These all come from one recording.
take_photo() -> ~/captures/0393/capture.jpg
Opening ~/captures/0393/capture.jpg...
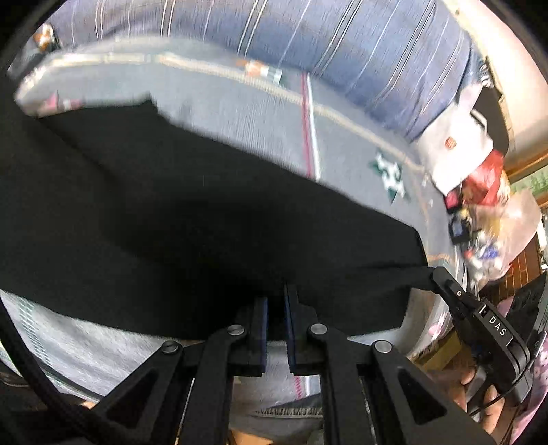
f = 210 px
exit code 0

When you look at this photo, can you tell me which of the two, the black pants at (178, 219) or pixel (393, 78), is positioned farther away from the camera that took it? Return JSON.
{"result": "pixel (393, 78)"}

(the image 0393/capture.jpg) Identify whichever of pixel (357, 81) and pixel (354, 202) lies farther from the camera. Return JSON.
{"result": "pixel (357, 81)"}

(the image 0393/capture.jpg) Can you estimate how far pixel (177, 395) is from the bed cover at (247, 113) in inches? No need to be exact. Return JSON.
{"result_in": 9}

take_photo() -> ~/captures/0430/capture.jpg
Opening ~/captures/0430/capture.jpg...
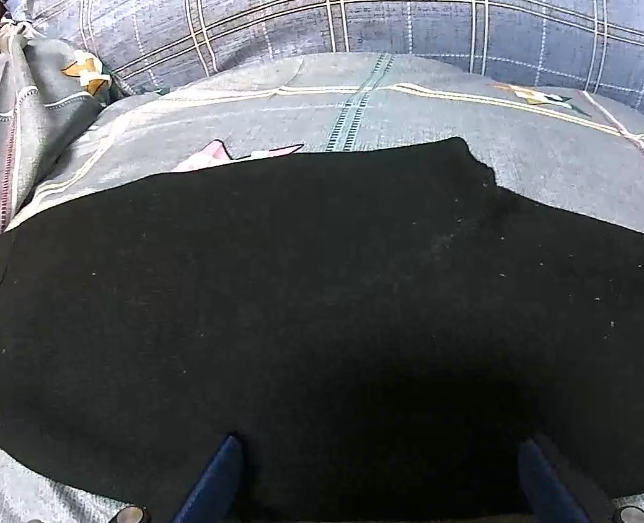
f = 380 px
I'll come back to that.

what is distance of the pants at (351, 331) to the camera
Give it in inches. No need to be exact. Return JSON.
{"result_in": 5}

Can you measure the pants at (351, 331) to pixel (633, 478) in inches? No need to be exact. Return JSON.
{"result_in": 4}

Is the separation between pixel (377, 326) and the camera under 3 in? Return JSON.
{"result": false}

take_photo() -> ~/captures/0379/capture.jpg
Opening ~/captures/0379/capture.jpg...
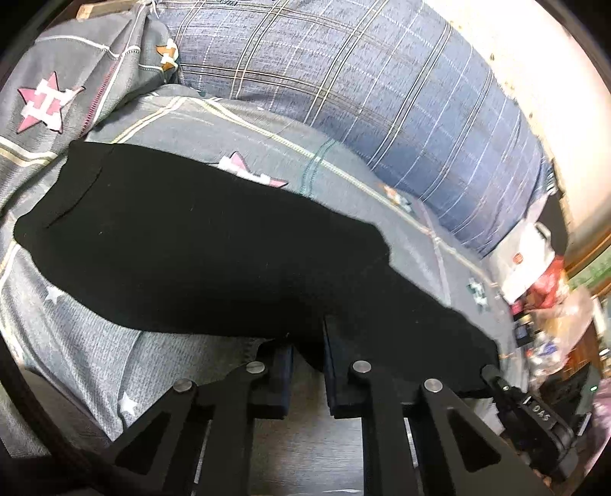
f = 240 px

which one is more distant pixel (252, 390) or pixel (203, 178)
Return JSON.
{"result": "pixel (203, 178)"}

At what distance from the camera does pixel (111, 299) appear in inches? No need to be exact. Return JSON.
{"result_in": 4}

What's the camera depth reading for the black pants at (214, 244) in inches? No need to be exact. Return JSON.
{"result_in": 5}

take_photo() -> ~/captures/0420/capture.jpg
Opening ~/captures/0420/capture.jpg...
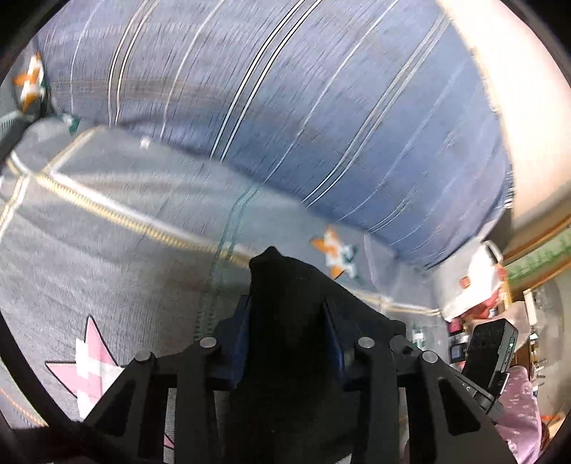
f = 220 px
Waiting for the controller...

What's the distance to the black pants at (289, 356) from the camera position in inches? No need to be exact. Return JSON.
{"result_in": 4}

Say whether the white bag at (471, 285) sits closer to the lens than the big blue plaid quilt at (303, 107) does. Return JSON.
{"result": false}

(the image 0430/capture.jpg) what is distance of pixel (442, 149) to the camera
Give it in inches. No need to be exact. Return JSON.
{"result_in": 6}

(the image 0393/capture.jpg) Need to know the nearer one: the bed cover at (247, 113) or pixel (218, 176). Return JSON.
{"result": "pixel (218, 176)"}

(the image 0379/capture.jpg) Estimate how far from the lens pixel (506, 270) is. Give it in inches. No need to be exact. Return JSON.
{"result_in": 19}

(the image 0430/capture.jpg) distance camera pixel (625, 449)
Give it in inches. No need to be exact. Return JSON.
{"result_in": 3}

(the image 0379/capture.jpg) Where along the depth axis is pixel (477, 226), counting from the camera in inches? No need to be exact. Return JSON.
{"result_in": 21}

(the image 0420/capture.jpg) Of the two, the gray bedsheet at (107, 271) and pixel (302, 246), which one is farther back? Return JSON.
{"result": "pixel (302, 246)"}

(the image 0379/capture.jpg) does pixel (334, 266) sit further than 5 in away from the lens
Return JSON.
{"result": true}

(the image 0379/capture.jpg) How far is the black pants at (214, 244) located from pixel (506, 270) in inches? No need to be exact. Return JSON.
{"result_in": 29}

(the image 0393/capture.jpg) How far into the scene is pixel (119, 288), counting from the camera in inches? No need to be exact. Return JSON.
{"result_in": 4}

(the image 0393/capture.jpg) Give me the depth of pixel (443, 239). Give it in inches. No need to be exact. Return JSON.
{"result_in": 13}

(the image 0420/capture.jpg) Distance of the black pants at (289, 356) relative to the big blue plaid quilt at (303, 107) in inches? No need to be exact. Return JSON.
{"result_in": 10}

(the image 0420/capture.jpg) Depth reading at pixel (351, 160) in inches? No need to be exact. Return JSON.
{"result_in": 11}

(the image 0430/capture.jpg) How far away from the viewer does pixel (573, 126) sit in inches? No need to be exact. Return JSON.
{"result_in": 10}

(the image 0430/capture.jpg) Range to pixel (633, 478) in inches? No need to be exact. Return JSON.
{"result_in": 3}

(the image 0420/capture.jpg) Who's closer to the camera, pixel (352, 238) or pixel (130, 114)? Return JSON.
{"result": "pixel (130, 114)"}

